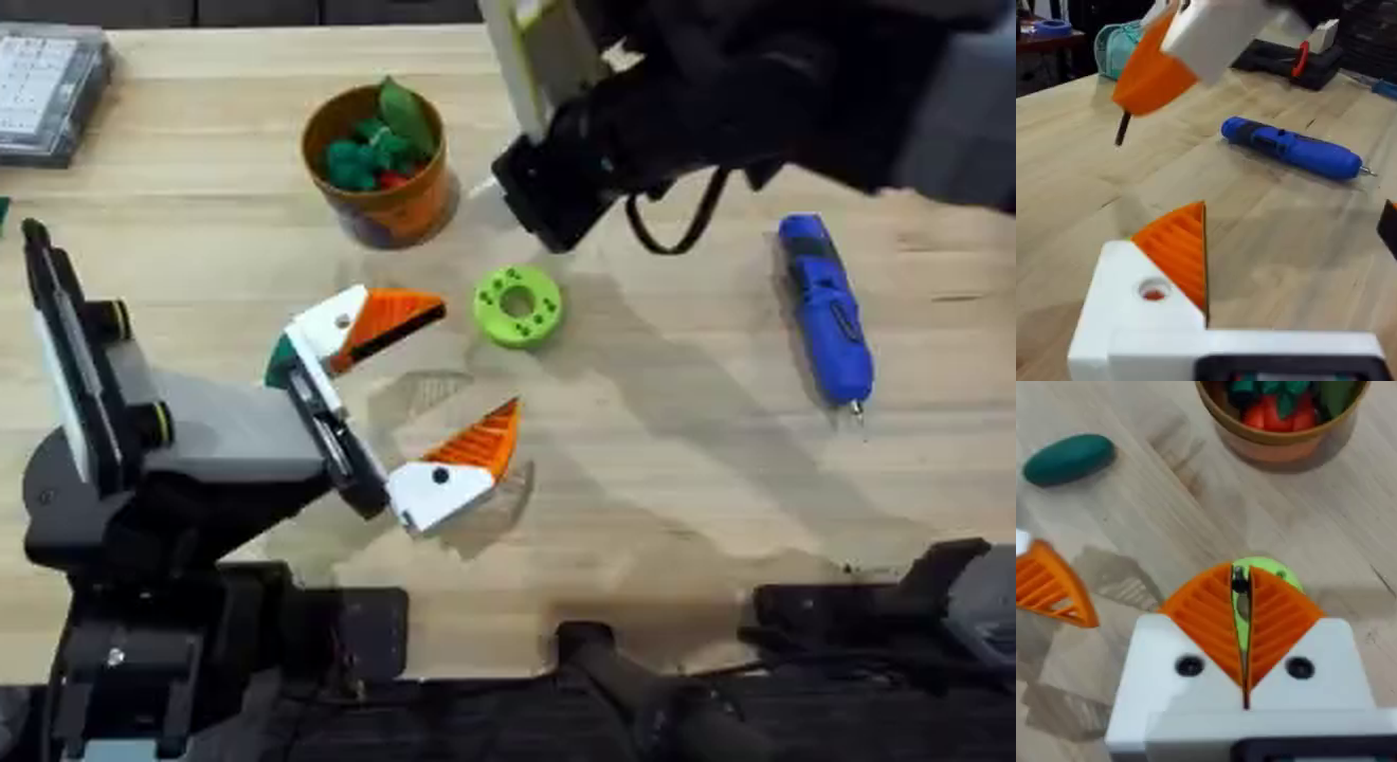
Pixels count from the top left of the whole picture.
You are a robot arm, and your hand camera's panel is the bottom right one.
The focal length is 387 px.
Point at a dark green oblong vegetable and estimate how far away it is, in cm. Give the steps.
Pixel: (1069, 458)
Endpoints: (1025, 477), (1112, 442)
Apparent size = sqrt((1112 - 1025)^2 + (477 - 442)^2) = 94 px
Actual size: about 9.0 cm
Depth = focal length * actual size / apparent size = 387 * 9.0 / 94 = 37.1 cm
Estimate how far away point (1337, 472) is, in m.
0.377
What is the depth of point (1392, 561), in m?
0.371
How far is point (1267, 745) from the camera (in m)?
0.093
